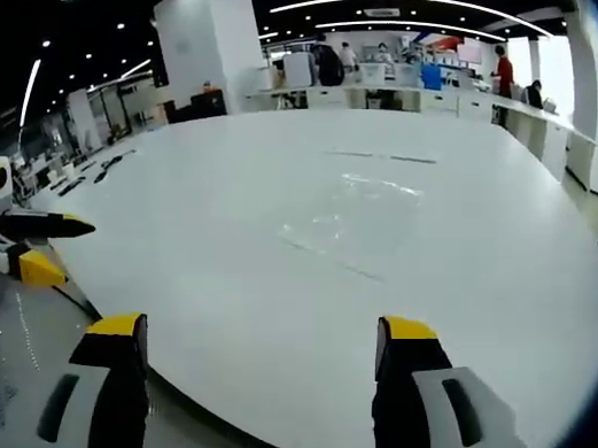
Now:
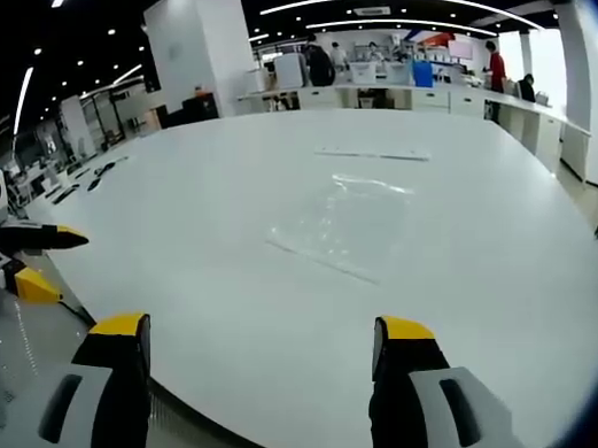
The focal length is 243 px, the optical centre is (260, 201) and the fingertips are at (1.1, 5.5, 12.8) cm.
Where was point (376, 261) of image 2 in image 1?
[382, 259]
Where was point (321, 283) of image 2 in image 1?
[328, 280]
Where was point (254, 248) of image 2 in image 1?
[260, 244]
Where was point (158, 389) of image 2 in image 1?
[160, 382]
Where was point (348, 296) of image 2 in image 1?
[353, 294]
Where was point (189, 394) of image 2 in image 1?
[191, 387]
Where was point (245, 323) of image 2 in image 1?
[249, 318]
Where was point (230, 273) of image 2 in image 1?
[235, 268]
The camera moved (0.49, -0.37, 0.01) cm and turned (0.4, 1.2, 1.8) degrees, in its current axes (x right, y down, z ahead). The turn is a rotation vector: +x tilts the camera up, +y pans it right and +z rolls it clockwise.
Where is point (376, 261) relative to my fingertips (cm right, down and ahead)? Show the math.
In image 1: (382, 259)
Lens distortion: too large to triangulate
Depth by eye ≈ 26.7 cm
Right of the camera ≈ 14.1 cm
Down from the camera ≈ 7.2 cm
Offset = (right, down, depth) − fingertips = (14.1, 7.2, 26.7) − (1.1, 5.5, 12.8) = (13.0, 1.7, 13.9) cm
Would the fingertips close on that exact spot? no
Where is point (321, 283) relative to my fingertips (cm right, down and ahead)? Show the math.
In image 1: (328, 280)
Lens distortion: small
Corrected for the turn = (328, 280) rotated by (-0.4, -1.2, -1.8) degrees = (325, 279)
Parallax in x = 325 − 321 = 4 px, too small to triangulate
Depth by eye ≈ 25.9 cm
Right of the camera ≈ 6.9 cm
Down from the camera ≈ 9.2 cm
Offset = (right, down, depth) − fingertips = (6.9, 9.2, 25.9) − (1.1, 5.5, 12.8) = (5.8, 3.7, 13.1) cm
Would the fingertips close on that exact spot? no
